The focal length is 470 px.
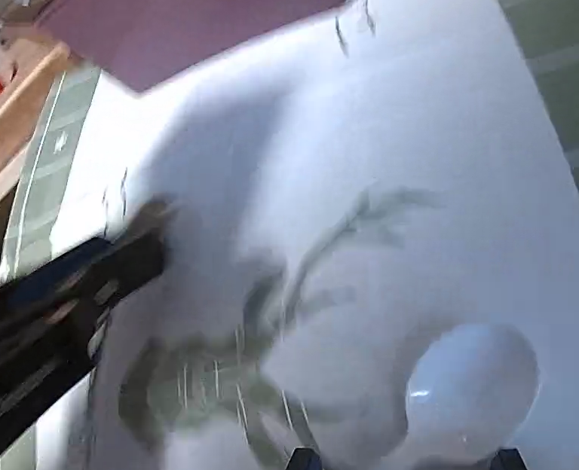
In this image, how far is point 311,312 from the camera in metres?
0.16

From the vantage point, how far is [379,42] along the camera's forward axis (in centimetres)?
20.9

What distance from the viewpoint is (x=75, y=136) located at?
1.147ft

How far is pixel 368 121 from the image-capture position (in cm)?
18.7

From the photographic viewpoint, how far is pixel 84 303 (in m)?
0.14

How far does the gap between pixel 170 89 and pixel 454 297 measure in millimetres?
245

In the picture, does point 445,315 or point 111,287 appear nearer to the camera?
point 445,315

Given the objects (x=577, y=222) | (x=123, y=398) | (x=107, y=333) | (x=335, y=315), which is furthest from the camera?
(x=107, y=333)

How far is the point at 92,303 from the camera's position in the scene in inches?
5.77

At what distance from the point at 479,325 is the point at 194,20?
0.775 feet

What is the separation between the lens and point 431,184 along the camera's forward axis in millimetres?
157

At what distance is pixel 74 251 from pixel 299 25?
17.0 cm

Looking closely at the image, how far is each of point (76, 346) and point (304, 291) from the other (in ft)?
0.27

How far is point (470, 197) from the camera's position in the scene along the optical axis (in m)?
0.15

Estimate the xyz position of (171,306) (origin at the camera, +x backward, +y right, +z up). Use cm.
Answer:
(-20.3, -5.4, -3.0)

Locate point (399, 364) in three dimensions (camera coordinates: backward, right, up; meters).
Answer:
(-0.134, 0.033, -0.039)

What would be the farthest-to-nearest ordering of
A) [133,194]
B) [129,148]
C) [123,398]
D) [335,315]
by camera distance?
1. [129,148]
2. [133,194]
3. [123,398]
4. [335,315]

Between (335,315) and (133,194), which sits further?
(133,194)

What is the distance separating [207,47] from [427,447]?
0.26 meters

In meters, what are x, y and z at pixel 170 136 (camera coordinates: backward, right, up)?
(-0.267, -0.072, 0.060)

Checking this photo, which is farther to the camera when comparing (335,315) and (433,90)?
(433,90)

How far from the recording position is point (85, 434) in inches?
8.15
